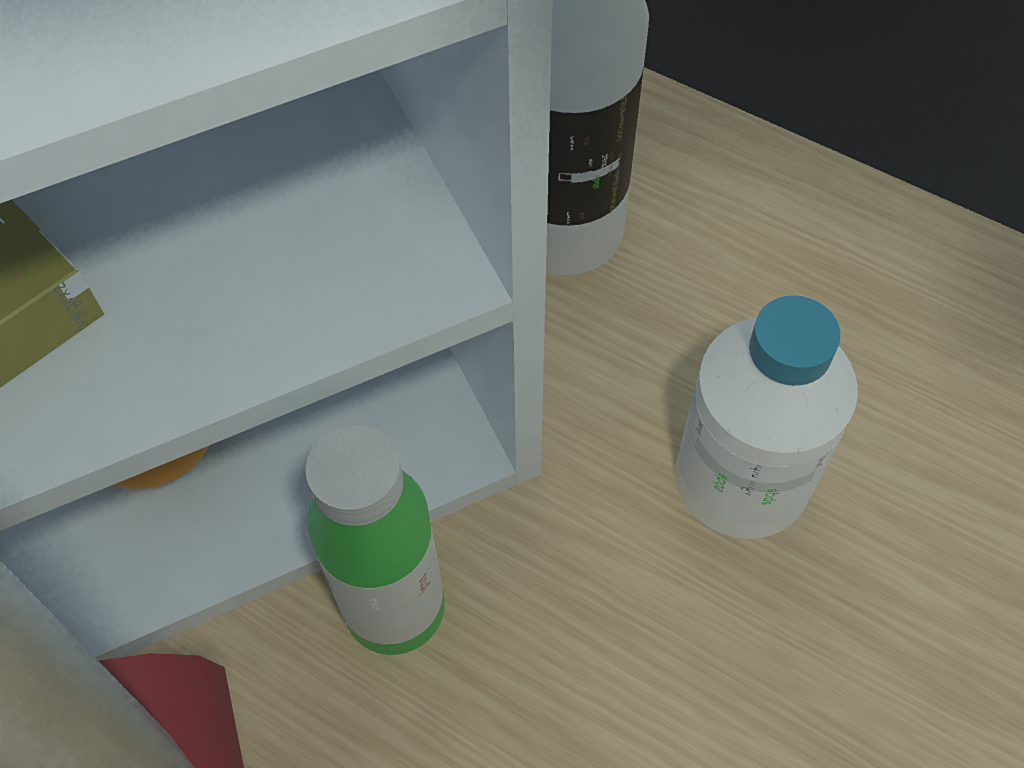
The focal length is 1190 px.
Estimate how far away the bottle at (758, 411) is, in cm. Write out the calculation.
True size: about 5.8 cm
Edges: (697, 381), (834, 450)
Apparent size = sqrt((834 - 697)^2 + (450 - 381)^2) = 153 px
Distance from the camera = focal length * true size / apparent size = 1190 * 5.8 / 153 = 45.1 cm
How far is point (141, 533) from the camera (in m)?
0.502
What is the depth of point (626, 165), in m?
0.529
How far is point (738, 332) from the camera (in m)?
0.449
